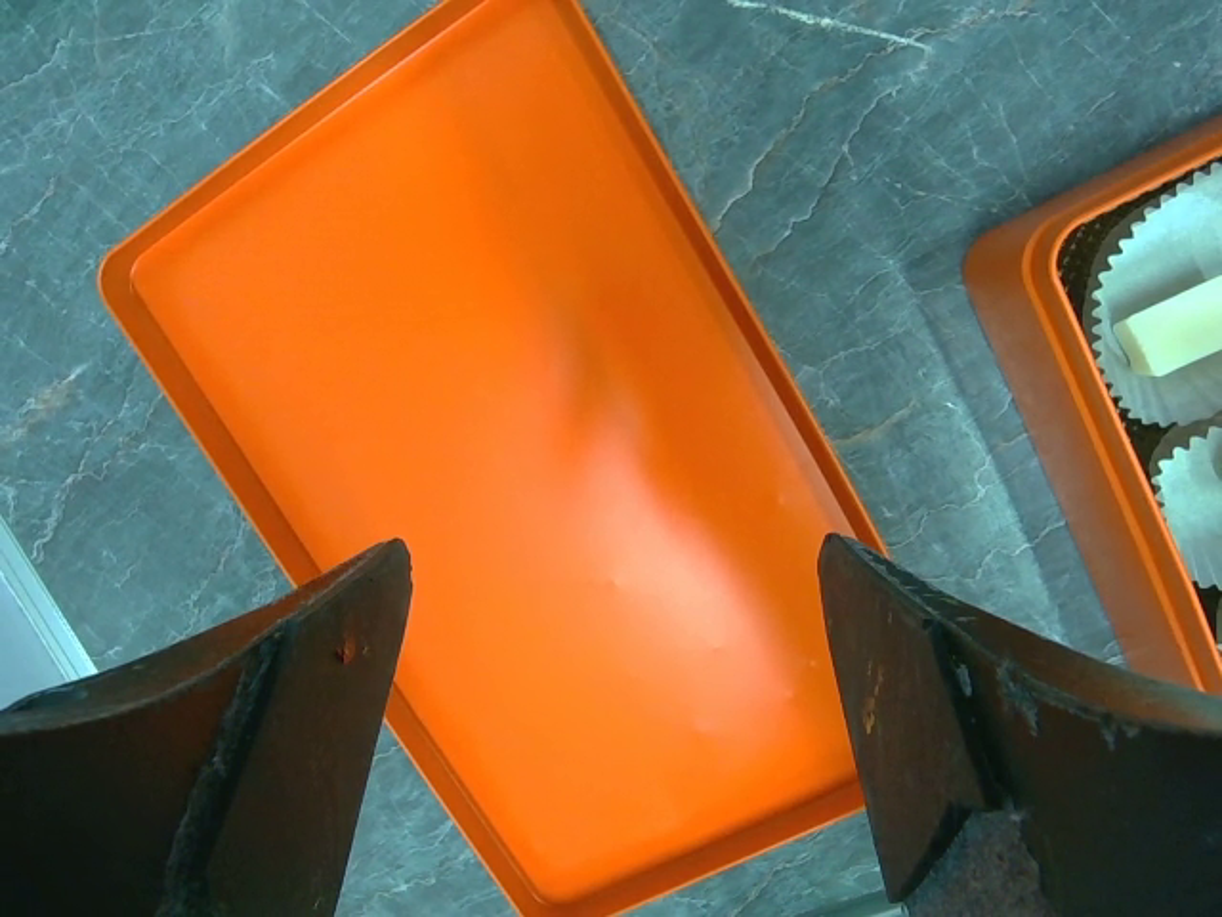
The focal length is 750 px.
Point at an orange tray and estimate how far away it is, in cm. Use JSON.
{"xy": [447, 319], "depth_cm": 27.5}
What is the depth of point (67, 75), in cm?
27.1
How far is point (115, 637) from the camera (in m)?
0.317
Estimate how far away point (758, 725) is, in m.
0.295
